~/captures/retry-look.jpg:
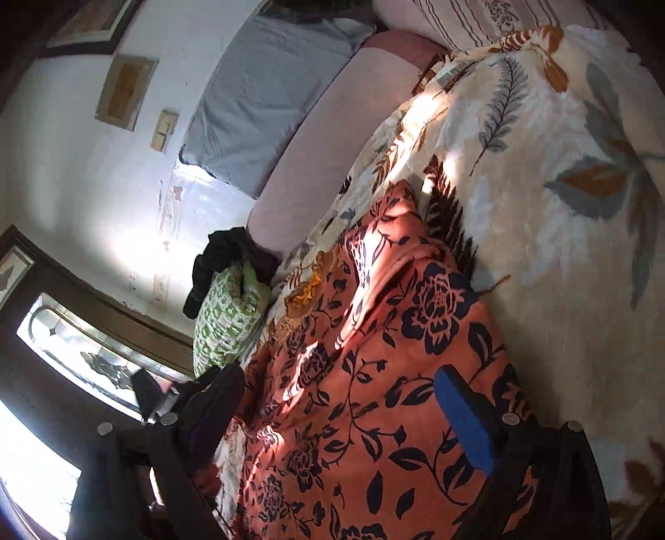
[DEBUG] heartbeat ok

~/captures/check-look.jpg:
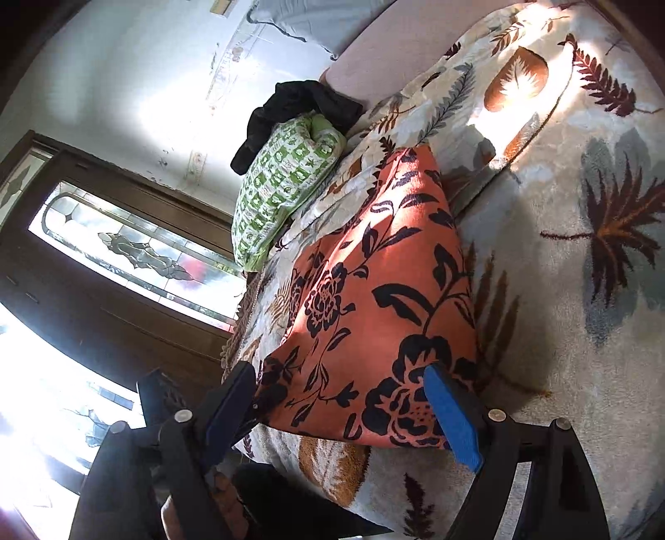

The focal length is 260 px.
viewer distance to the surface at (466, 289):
5.7 inches
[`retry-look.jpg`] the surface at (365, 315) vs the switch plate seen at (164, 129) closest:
the surface at (365, 315)
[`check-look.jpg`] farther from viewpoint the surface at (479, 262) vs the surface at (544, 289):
the surface at (479, 262)
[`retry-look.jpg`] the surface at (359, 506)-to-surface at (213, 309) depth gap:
21.5 inches
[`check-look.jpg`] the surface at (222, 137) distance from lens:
35.9 inches
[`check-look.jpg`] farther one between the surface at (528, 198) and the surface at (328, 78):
the surface at (328, 78)
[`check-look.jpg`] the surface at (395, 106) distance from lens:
17.4 inches
